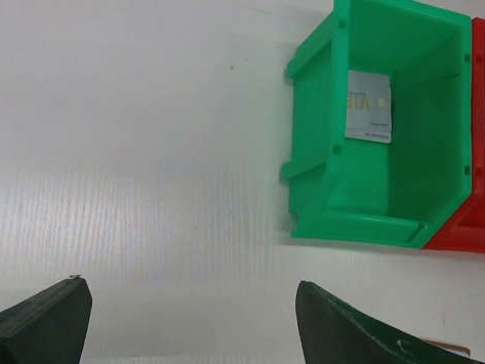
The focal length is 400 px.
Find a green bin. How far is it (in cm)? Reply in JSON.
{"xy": [357, 191], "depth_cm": 35.5}
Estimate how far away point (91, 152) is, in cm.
30.0
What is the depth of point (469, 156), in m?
0.30
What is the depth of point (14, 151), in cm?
28.6
